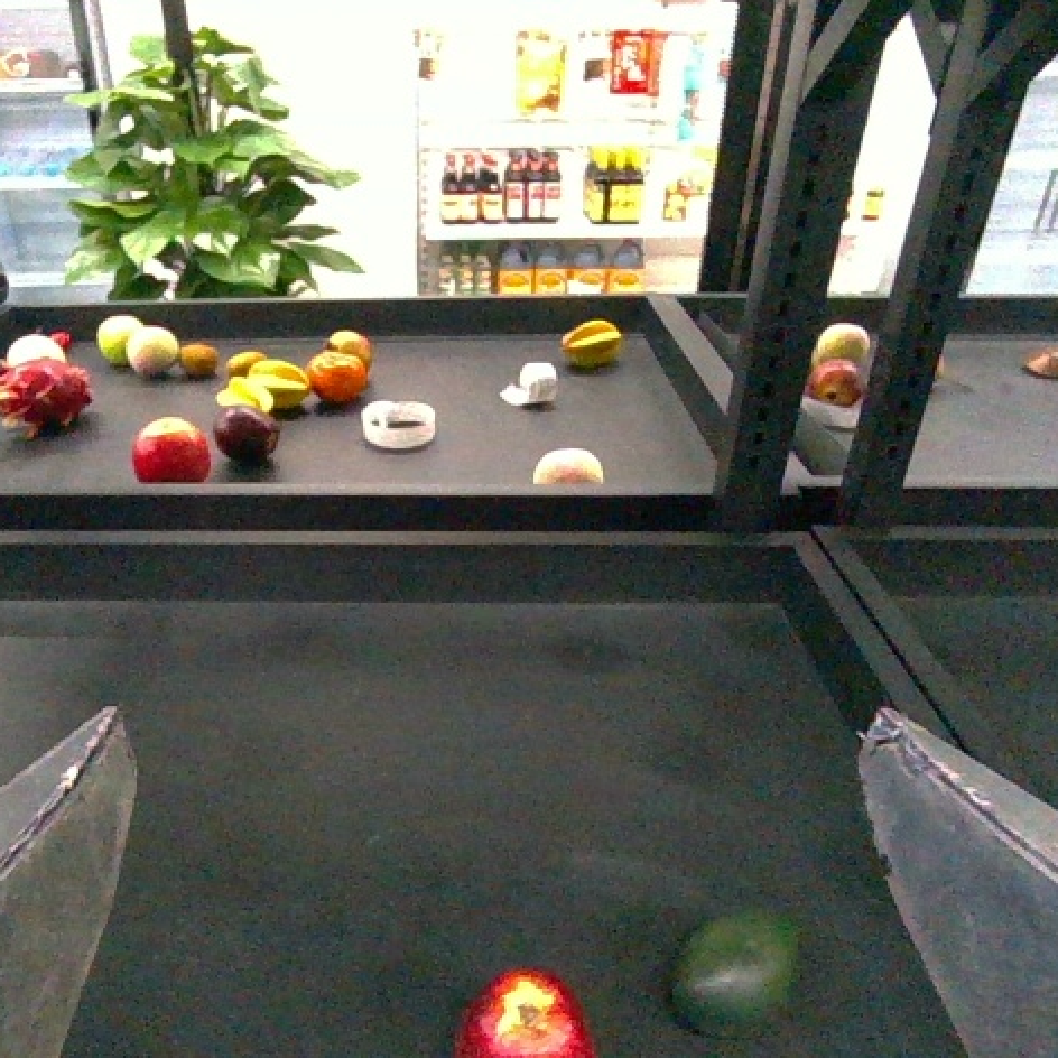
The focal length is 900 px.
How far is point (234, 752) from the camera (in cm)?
71.6
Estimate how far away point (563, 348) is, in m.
1.422
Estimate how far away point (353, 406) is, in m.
1.300
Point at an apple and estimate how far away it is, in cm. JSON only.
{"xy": [523, 1016], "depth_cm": 44.9}
